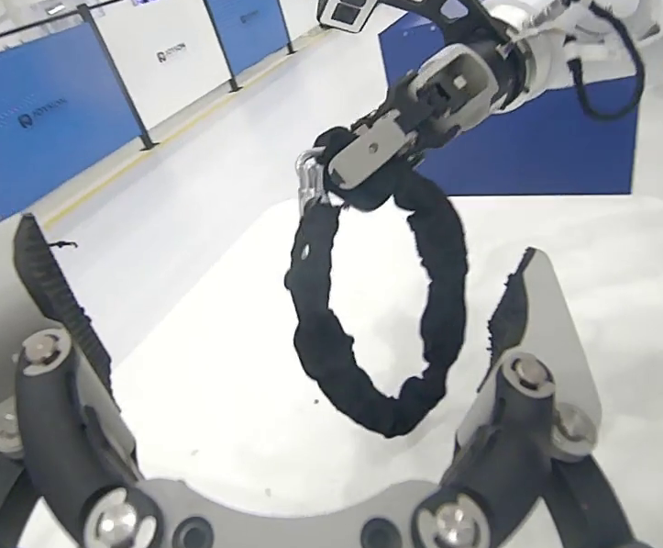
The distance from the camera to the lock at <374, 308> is 52 centimeters.
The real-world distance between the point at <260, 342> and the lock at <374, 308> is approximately 14 centimeters.
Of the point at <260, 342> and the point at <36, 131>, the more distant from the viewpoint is the point at <36, 131>.
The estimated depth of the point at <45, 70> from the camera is 261 centimeters.
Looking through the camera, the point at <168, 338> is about 56 centimeters away.
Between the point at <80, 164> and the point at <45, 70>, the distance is 67 centimeters.
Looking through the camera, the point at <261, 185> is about 237 centimeters away.
